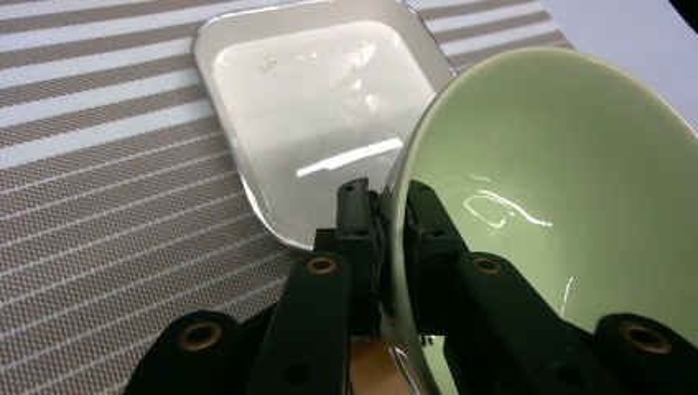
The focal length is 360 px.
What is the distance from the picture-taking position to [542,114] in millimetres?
114

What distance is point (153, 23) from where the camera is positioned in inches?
8.44

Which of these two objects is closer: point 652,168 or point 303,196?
point 652,168

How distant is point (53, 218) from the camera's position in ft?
0.536

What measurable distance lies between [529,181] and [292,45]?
16.6cm

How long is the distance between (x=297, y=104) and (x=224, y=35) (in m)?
0.058

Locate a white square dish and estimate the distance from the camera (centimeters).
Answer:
(320, 107), 21.7 centimeters

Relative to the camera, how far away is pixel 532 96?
0.107m

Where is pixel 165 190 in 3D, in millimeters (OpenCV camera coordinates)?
(-93, -4, 180)

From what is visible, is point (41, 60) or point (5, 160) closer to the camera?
point (5, 160)

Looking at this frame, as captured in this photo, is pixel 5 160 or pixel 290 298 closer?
pixel 290 298

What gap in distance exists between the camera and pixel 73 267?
15.8 cm

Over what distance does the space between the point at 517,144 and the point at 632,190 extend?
1.53 inches

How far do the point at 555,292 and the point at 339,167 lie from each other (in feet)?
0.403

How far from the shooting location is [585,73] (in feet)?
0.329

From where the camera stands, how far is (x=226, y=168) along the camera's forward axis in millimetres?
191

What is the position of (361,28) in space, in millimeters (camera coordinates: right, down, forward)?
(8, -119, 250)

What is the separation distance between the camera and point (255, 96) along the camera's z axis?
0.210 meters
